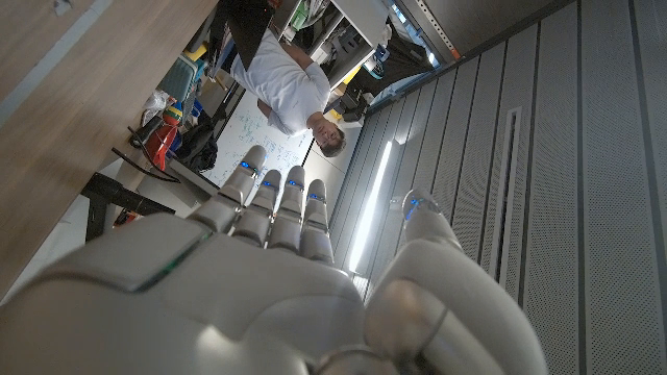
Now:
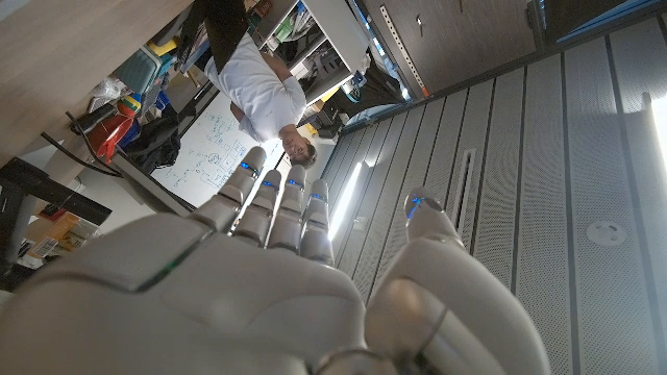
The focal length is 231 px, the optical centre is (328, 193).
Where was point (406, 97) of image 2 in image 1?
[434, 63]
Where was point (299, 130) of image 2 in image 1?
[326, 117]
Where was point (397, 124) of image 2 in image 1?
[426, 95]
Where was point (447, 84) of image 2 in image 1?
[481, 41]
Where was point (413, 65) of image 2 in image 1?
[439, 26]
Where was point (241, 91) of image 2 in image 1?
[266, 86]
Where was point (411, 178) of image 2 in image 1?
[447, 150]
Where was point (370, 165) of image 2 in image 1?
[401, 142]
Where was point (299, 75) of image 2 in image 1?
[319, 60]
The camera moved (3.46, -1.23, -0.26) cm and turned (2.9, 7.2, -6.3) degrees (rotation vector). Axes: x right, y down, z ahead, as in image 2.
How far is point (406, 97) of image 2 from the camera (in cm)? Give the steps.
Match in image 1: (434, 63)
Lens distortion: small, but non-square pixels can throw off triangulation
Depth ≈ 229.0 cm
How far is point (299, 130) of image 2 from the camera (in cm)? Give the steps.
Match in image 1: (326, 117)
Lens distortion: small
With the camera's turn undone = (326, 117) rotated by (-2.9, -7.2, 6.3) degrees = (305, 128)
Parallax in x = 305 − 299 = 6 px, too small to triangulate
Depth ≈ 264.5 cm
